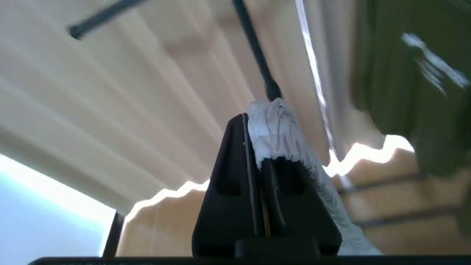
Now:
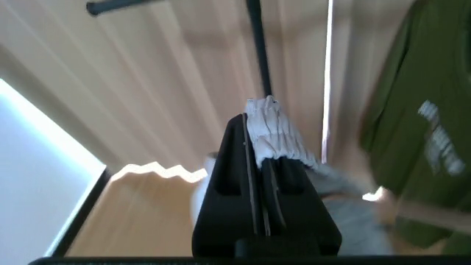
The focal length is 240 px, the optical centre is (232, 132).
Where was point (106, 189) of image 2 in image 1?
[122, 234]
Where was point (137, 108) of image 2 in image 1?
[133, 138]
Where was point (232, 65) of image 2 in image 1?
[216, 64]
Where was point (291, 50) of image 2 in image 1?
[268, 32]
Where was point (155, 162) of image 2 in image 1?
[163, 189]
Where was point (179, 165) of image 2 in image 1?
[189, 182]
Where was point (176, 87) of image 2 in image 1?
[168, 103]
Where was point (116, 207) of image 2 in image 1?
[138, 248]
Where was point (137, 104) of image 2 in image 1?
[133, 134]
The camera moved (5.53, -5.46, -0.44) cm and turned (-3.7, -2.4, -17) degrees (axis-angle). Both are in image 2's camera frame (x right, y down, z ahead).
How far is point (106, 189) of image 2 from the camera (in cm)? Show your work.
Match in image 1: (122, 234)
Lens distortion: small
With the camera's turn undone = (122, 234) rotated by (3.7, 2.4, 17) degrees = (114, 181)
Shift in x = 114 − 106 = 8 px, too small to triangulate
Estimated depth ≈ 166.3 cm
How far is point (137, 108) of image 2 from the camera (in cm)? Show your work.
Match in image 1: (133, 138)
Lens distortion: small
With the camera's turn undone = (133, 138) rotated by (3.7, 2.4, 17) degrees = (149, 95)
Shift in y = 95 − 108 = -13 px
Pixels from centre = 95 − 132 = -37 px
Depth = (focal length × move down − pixels from centre × move ahead) ÷ shift = (240 × (-5.46) − (-37) × (-0.44)) ÷ (-13) = (-1310.4 − 16.28) ÷ (-13) = -1326.68 ÷ (-13) = 102.1 cm
